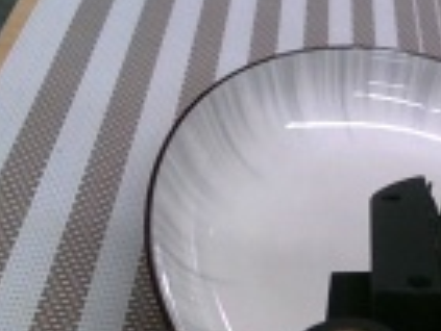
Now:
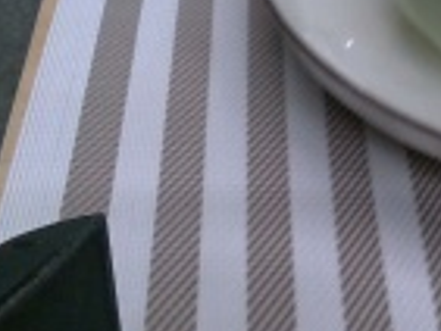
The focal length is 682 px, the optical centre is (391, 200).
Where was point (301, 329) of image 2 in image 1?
out of view
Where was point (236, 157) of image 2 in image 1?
out of view
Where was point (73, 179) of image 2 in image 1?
out of view
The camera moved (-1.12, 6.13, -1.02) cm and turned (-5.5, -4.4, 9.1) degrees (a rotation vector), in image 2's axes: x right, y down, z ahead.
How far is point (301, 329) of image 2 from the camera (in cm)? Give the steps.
Same point in image 1: out of view, so can't triangulate
Depth ~ 15.7 cm
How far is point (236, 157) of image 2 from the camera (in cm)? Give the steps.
Same point in image 1: out of view, so can't triangulate
Depth ~ 18.6 cm
